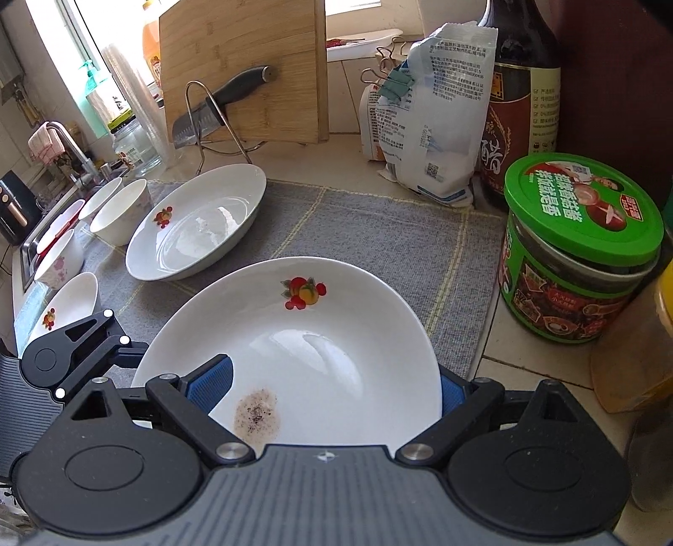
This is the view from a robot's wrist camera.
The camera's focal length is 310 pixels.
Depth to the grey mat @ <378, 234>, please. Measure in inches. 10.0 in
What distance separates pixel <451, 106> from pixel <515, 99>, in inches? 1.9 in
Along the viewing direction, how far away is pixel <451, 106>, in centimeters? 18.4 cm
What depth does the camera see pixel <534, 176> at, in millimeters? 143 mm
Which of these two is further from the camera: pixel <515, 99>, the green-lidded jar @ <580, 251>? pixel <515, 99>
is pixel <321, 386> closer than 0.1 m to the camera no
